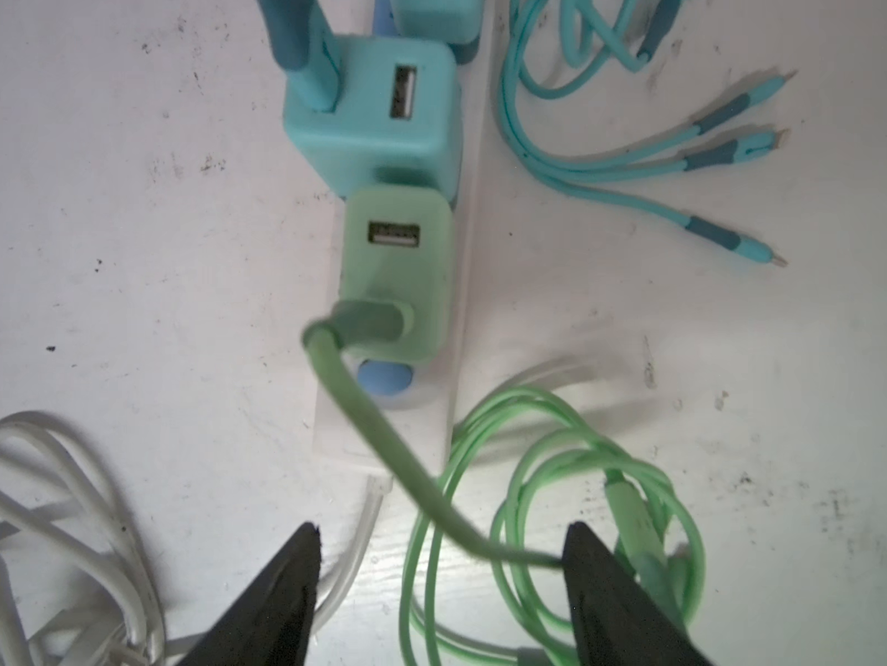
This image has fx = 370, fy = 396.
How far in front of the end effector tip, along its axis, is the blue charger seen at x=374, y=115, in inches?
1.4 in.

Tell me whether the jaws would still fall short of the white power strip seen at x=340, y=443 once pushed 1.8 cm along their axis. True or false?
True.

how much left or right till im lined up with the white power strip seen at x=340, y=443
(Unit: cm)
3.7 cm to the left.

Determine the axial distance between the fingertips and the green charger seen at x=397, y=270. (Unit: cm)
2.4 cm.

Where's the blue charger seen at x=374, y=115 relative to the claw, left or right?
Left.

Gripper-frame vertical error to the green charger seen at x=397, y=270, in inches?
2.3 in up.

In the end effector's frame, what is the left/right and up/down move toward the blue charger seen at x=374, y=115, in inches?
0.6 in to the left, then 3.5 in up.

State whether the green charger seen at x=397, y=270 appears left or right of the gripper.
Left.

